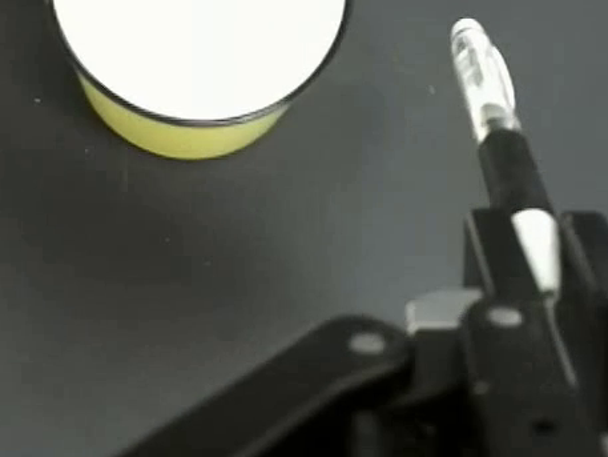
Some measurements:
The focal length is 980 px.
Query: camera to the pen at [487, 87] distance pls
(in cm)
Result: 20.3 cm
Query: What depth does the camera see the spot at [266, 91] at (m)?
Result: 0.302 m
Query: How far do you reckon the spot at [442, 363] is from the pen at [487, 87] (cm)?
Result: 9.2 cm
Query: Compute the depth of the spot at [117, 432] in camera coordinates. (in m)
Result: 0.367 m
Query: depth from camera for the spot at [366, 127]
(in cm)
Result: 39.5 cm
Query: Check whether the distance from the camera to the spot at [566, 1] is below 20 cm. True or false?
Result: false
